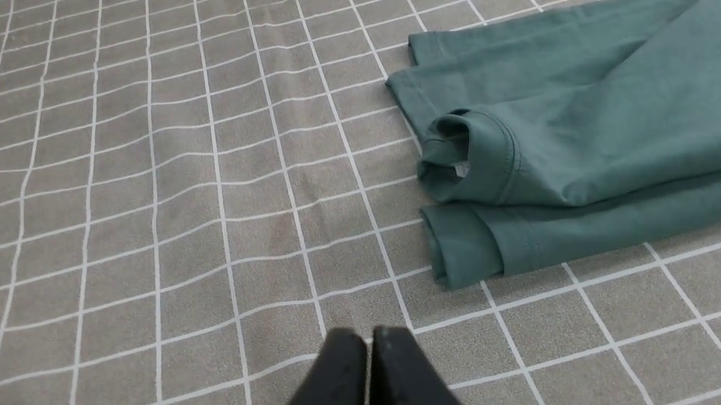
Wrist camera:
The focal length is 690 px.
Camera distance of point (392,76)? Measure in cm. 52.7 cm
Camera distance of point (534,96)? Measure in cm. 48.2 cm
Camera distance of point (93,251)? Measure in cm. 45.8 cm
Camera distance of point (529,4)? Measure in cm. 58.8 cm
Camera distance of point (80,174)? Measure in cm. 51.6 cm
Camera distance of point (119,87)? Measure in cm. 59.1 cm
